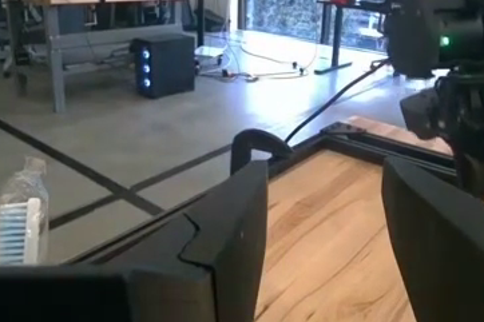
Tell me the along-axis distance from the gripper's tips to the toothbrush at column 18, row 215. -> roughly 6.0 cm
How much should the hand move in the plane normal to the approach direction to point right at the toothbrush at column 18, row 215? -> left: 12.8 cm and down: 5.5 cm
